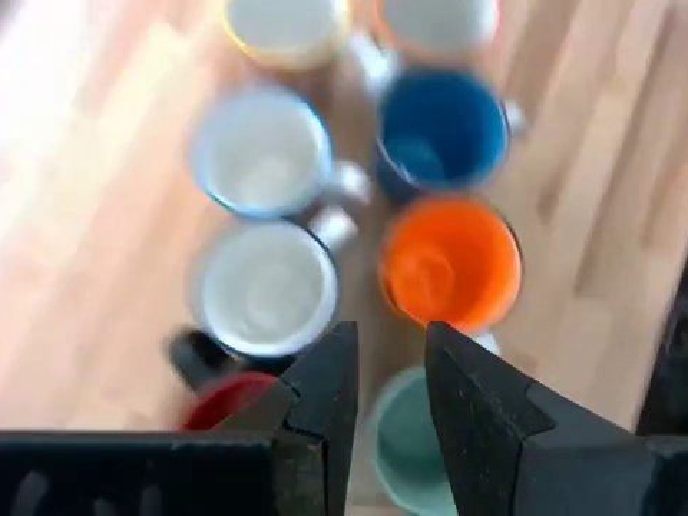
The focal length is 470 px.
relative to the blue mug at <443, 116>, is the red mug at <235, 392> left or right in the picture?
left
For a robot that picked up the red mug at <235, 392>, which way would it carry it to reach the orange mug at <449, 265>, left or right in the frame?
right
can you tell me if the blue mug at <443, 116> is down or up from the white handle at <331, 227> in the picture?
up
Moving the orange mug at <449, 265> horizontally to reach the white handle: right or left?
left
Tell me whether the orange mug at <449, 265> needs to go down or up in the image to reach the blue mug at <443, 116>.
up
Vertically in the frame, which direction is the white handle from the red mug at <235, 392>: down or up?
up
